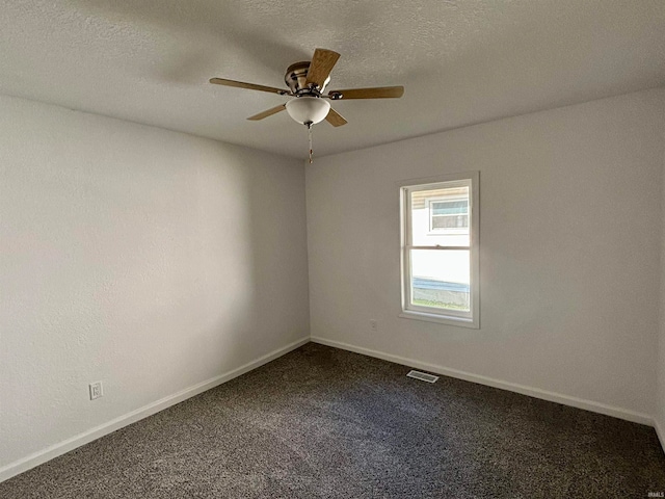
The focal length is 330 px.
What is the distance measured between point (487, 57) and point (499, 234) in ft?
5.20

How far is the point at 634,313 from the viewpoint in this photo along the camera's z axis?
238 cm

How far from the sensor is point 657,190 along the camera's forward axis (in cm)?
226

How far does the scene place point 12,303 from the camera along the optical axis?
2109mm

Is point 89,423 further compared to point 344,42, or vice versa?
point 89,423

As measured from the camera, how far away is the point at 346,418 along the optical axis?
104 inches

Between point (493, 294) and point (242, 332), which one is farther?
point (242, 332)

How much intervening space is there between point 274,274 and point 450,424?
92.6 inches

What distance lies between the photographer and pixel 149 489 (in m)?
1.94

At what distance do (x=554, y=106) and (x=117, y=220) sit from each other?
353cm

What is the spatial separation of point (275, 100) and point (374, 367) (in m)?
2.77

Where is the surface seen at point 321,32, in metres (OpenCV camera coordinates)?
(-0.05, -1.01, 1.53)

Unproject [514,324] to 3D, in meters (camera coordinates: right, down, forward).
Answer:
(1.60, 0.66, 2.88)

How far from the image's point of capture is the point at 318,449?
2.26 m

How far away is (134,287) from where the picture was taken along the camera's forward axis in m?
2.69

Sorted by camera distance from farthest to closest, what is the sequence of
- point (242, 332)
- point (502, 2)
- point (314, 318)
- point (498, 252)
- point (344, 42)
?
point (314, 318), point (242, 332), point (498, 252), point (344, 42), point (502, 2)

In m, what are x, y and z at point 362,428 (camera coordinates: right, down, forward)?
(0.22, 1.36, 2.48)

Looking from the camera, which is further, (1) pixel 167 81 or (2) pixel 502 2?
(1) pixel 167 81

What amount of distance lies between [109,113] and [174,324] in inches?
70.2

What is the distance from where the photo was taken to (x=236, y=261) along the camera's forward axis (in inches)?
137

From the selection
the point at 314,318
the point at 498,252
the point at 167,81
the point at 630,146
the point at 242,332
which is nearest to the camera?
the point at 167,81

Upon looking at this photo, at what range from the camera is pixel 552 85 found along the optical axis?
85.0 inches

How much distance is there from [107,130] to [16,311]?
4.62ft
